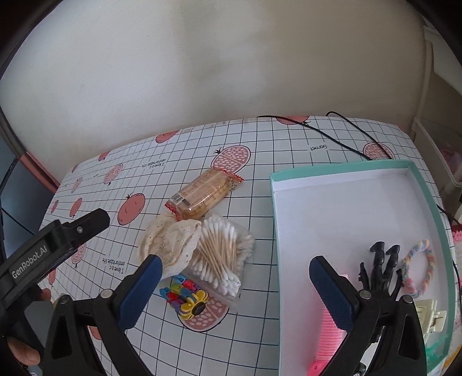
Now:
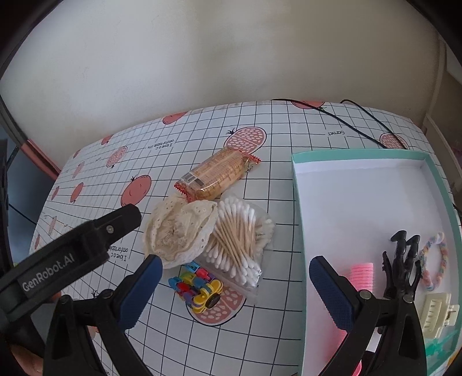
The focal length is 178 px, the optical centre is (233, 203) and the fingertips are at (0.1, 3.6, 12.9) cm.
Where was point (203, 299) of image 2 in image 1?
[189, 307]
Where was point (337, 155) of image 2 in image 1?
[317, 171]
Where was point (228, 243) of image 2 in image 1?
[211, 258]
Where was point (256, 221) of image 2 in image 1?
[237, 237]
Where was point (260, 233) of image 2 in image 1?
[240, 248]
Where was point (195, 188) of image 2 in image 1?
[182, 208]
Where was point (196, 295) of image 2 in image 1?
[183, 303]
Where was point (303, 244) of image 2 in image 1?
[278, 258]
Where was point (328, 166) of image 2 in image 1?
[308, 182]
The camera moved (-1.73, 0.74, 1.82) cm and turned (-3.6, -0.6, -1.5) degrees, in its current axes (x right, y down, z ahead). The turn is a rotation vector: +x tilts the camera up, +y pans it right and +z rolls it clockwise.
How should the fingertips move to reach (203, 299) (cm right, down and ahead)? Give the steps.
In image 1: (189, 307)
Lens distortion: too large to triangulate
Estimated depth ≈ 13.1 cm
Right of the camera ≈ -2.5 cm
Down from the camera ≈ 7.9 cm
Offset = (right, down, depth) - fingertips = (-2.5, 7.9, 13.1) - (0.1, 3.6, 12.9) = (-2.6, 4.3, 0.2) cm
Would the fingertips close on that exact spot? no
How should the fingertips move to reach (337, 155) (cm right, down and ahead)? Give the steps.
In image 1: (317, 171)
Lens distortion: too large to triangulate
Estimated depth ≈ 17.4 cm
Right of the camera ≈ 11.9 cm
Down from the camera ≈ -5.6 cm
Offset = (right, down, depth) - fingertips = (11.9, -5.6, 17.4) - (0.1, 3.6, 12.9) = (11.8, -9.2, 4.5) cm
Would the fingertips close on that exact spot? no
